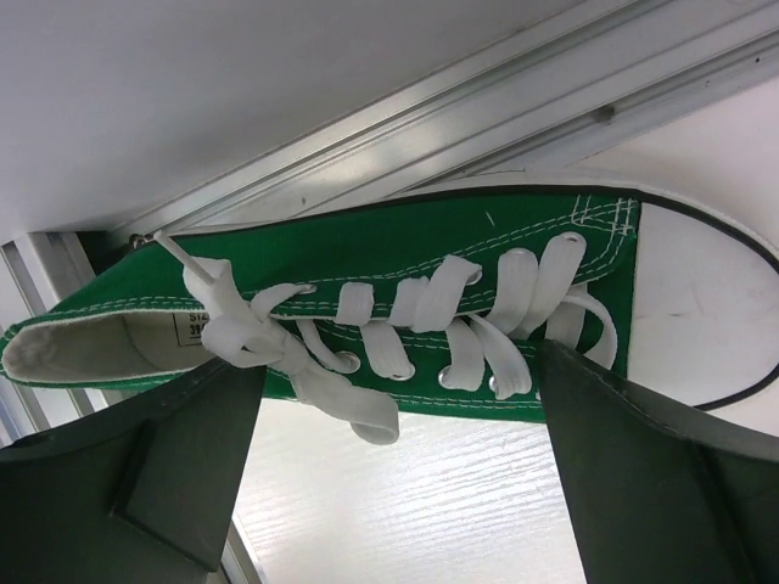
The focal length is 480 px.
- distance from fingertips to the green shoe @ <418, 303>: 23 millimetres
